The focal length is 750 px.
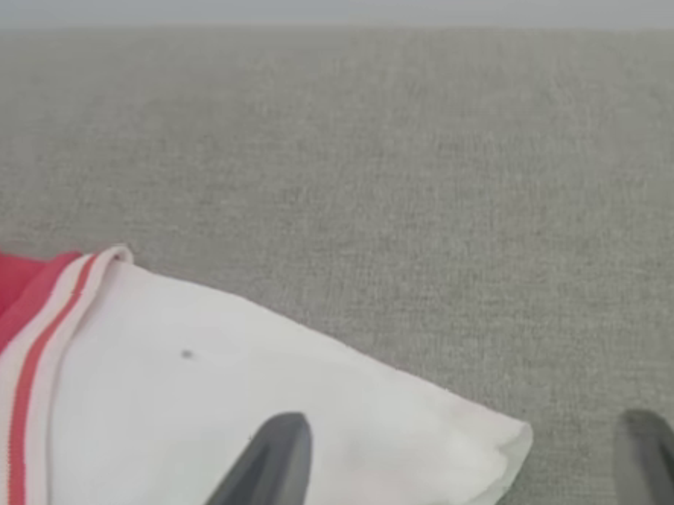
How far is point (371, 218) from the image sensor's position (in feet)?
0.784

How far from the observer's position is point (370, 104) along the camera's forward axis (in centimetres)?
28.1

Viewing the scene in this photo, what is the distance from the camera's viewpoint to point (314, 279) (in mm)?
224

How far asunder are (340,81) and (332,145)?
40 millimetres

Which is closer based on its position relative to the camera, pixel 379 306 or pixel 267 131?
pixel 379 306

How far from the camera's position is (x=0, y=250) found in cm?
24.8

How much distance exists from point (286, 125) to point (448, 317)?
105mm

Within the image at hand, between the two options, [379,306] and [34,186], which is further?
[34,186]

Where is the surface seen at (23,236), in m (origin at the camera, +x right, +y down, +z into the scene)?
(-0.097, -0.004, 0.252)

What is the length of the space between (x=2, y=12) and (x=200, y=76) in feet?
0.962

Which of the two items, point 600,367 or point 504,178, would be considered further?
point 504,178

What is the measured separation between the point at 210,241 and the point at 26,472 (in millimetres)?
86

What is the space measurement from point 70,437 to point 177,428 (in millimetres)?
26

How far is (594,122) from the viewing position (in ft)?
0.857

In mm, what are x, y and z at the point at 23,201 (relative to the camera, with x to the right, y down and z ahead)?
(-101, -16, 264)

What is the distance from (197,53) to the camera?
1.047 ft

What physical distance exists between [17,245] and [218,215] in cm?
6.2

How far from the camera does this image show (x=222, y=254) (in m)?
0.234

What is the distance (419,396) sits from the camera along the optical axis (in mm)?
184

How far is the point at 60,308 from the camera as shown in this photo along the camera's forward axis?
8.47 inches

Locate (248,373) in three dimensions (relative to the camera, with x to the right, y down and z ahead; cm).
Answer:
(-2.2, 3.1, 19.4)
